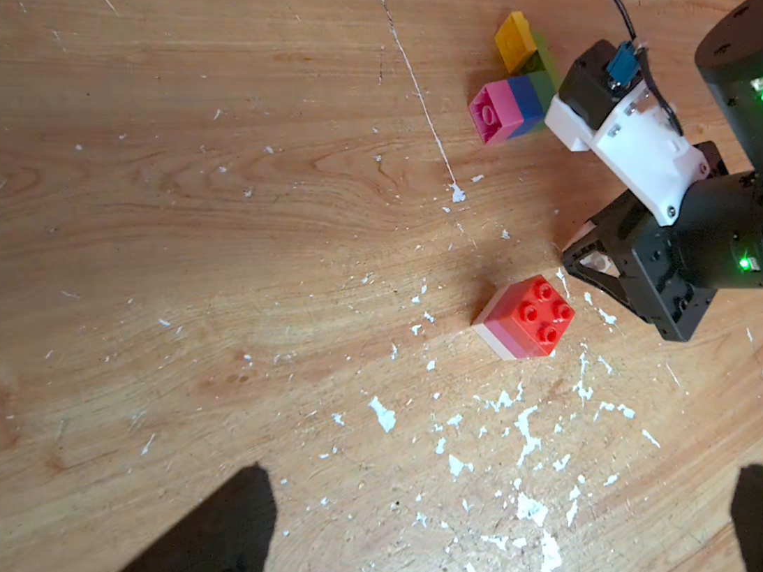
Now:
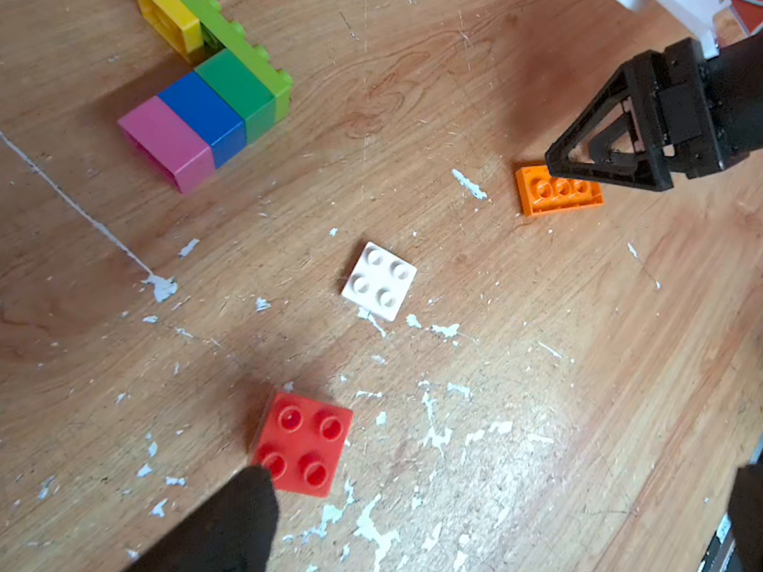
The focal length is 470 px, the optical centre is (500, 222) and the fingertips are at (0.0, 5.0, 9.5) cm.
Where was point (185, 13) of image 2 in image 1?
[531, 42]
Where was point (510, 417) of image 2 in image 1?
[634, 408]
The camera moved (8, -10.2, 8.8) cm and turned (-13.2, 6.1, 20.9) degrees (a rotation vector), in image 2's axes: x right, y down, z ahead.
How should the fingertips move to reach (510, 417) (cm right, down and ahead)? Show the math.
In image 1: (634, 408)
Lens distortion: small
Without the rotation = (634, 408) rotated by (13.2, -6.1, -20.9) degrees = (611, 244)
Parallax in y = 244 - 417 = -173 px
Pixels from centre = 244 - 222 = 22 px
Depth = (focal length × move down - pixels from centre × move ahead) / parallax = (470 × (-10.2) - 22 × 8.8) / (-173) = (-4794 - 193.6) / (-173) = -4987.6 / (-173) = 28.8 cm
Right of the camera ≈ 0.7 cm
Down from the camera ≈ 11.2 cm
Offset = (right, down, depth) - fingertips = (0.7, 11.2, 28.8) - (0.0, 5.0, 9.5) = (0.7, 6.2, 19.3) cm
Is that point where the fingertips would close? no
